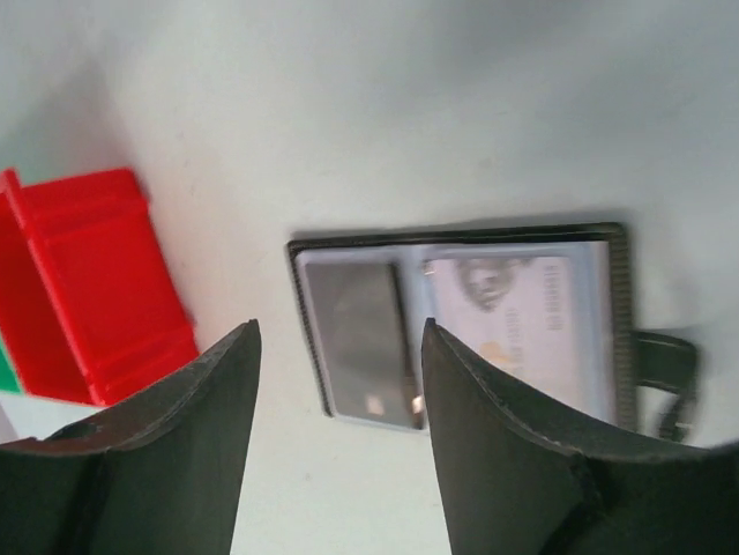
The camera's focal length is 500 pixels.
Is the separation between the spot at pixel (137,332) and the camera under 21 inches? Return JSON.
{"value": true}
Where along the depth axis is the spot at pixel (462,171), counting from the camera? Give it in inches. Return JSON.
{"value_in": 7.9}
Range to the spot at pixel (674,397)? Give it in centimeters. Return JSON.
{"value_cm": 18.2}
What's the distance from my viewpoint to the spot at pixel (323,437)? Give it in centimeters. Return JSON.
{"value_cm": 30.4}
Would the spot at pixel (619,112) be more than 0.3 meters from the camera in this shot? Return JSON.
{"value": false}
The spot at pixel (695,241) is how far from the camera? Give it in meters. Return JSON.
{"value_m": 0.166}
